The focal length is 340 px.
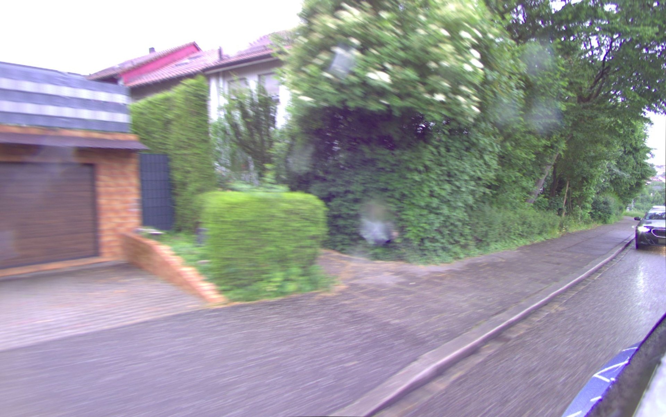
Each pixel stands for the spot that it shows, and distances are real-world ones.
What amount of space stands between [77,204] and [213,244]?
4.83 m

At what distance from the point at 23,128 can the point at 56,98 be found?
0.82 m

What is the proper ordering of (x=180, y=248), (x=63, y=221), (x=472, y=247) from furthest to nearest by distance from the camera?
(x=472, y=247) → (x=63, y=221) → (x=180, y=248)

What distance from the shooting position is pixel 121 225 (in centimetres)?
768

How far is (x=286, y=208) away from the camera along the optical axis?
4829mm

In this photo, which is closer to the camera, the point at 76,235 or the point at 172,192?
the point at 76,235

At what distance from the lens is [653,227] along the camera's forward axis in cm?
1204

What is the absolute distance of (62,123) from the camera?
22.9 feet

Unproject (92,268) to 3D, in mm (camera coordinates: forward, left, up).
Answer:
(6785, 4645, -1203)

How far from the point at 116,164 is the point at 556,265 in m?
9.99

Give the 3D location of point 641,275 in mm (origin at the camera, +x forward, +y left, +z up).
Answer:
(7488, -6815, -1473)

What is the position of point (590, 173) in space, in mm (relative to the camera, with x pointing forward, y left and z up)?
(18610, -14163, 1603)

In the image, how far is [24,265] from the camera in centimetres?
675

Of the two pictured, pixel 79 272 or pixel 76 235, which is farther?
pixel 76 235

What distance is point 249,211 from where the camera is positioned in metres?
4.49

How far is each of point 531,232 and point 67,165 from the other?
42.9 feet

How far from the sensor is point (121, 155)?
7633 mm

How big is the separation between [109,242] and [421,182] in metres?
6.78

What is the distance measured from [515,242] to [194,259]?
9.35 metres

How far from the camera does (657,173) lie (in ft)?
119

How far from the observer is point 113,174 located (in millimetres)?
7542

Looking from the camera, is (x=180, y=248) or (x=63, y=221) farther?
(x=63, y=221)

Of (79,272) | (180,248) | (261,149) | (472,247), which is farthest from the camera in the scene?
(261,149)
